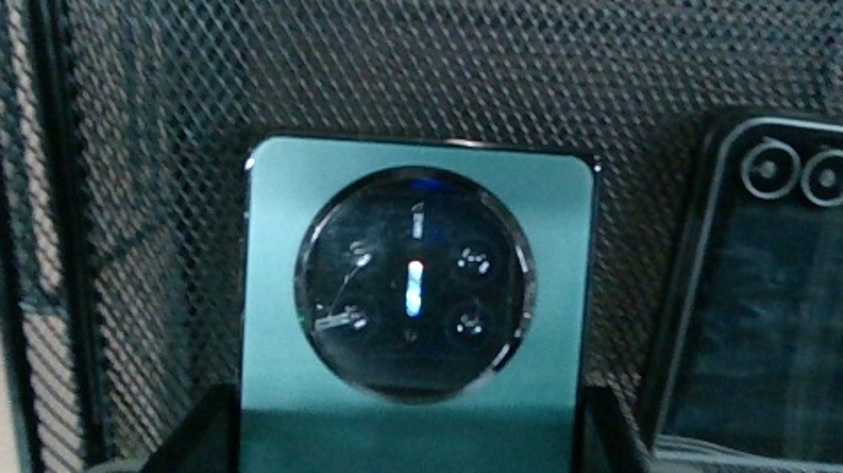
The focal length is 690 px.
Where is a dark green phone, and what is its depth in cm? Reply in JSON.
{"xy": [414, 417], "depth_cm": 13.8}
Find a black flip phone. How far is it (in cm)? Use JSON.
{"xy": [836, 295], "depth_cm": 15.1}
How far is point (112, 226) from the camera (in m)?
0.167
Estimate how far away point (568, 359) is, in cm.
13.8
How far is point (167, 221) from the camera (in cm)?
20.4
